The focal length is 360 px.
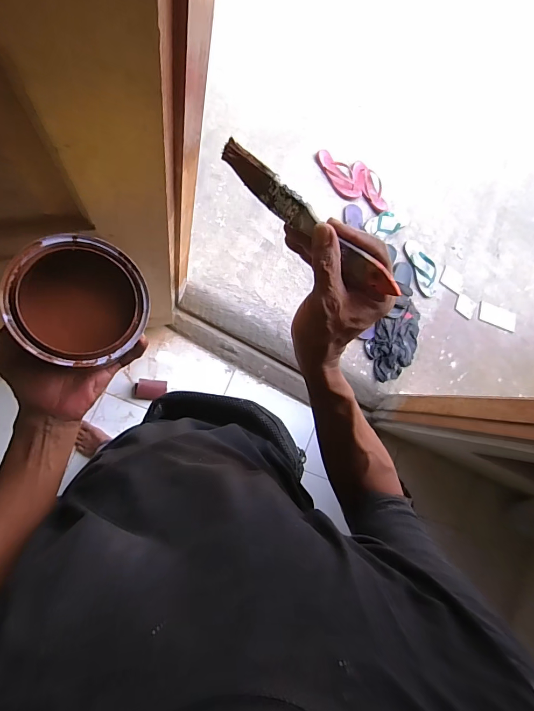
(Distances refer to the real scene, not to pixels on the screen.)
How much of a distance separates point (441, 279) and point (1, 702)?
164.4 cm

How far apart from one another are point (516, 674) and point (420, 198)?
1.69m

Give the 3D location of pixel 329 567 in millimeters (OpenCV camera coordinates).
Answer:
(44, 151, 260)

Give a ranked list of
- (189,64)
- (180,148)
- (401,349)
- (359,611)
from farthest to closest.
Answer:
(401,349), (180,148), (189,64), (359,611)

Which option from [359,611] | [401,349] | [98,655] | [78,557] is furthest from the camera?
[401,349]

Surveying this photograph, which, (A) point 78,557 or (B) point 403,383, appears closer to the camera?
(A) point 78,557

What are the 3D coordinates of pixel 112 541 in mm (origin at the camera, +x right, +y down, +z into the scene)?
(-119, 143, 281)

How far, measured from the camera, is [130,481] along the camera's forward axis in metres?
0.35

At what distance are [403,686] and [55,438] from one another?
14.20 inches

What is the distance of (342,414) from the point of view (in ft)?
1.24

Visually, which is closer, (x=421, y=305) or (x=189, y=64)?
(x=189, y=64)

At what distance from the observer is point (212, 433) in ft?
1.58

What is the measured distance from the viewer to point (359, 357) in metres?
1.38

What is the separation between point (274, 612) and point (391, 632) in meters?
0.08

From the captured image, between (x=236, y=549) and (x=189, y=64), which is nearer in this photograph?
(x=236, y=549)

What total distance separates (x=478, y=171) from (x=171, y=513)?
1.95m

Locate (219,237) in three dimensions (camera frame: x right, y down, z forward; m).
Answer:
(-0.171, -0.425, 1.313)

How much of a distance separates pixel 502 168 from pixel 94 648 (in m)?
2.17

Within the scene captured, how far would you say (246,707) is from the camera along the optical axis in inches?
7.04

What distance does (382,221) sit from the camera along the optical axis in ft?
4.81

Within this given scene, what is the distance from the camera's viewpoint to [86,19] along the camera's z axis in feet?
0.72

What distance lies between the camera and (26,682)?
19.1 centimetres

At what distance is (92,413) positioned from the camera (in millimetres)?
1266
